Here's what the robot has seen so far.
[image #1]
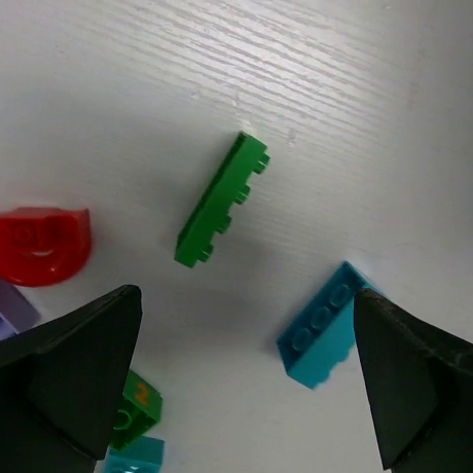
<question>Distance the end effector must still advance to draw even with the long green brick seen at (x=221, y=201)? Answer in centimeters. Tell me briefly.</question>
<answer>4.5cm along the approach axis.</answer>
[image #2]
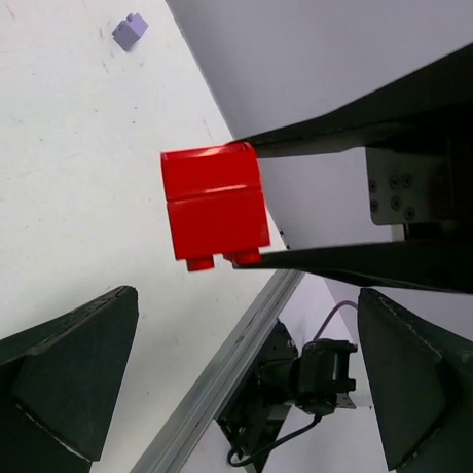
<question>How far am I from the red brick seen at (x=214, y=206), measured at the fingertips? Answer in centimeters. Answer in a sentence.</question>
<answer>It measures 3.7cm.</answer>
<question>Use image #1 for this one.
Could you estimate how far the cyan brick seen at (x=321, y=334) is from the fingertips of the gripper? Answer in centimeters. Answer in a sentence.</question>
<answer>The gap is 7.2cm.</answer>
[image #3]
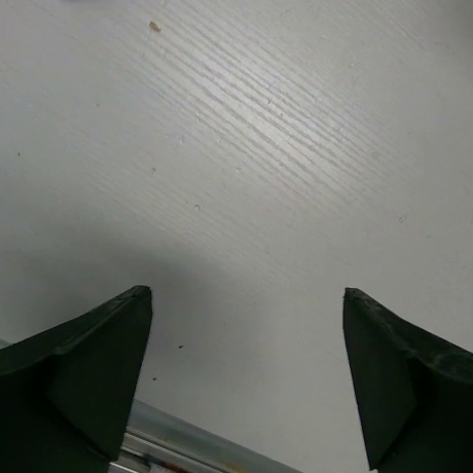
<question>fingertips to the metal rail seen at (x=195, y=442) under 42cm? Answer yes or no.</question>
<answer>yes</answer>
